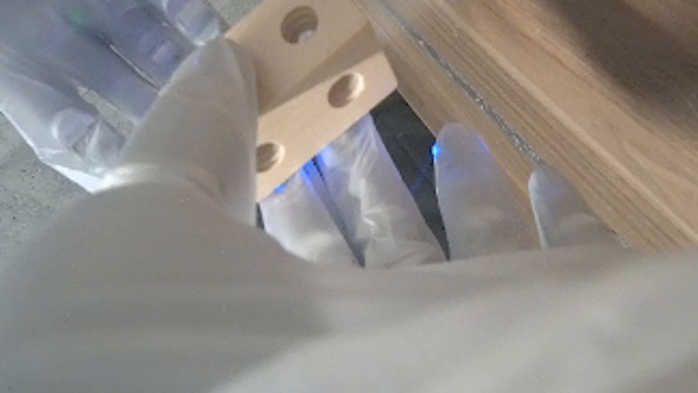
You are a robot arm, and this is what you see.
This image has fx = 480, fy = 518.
The estimated depth of the surface at (636, 46) from the camera is 17.6 cm.
The depth of the surface at (619, 211) is 26.9 cm.
From the surface at (636, 46) to the surface at (327, 106) it is 12.3 cm.
distance from the surface at (426, 5) to the surface at (619, 211) is roughly 21.9 cm
The distance of the surface at (7, 220) from the surface at (583, 142) is about 90.7 cm.
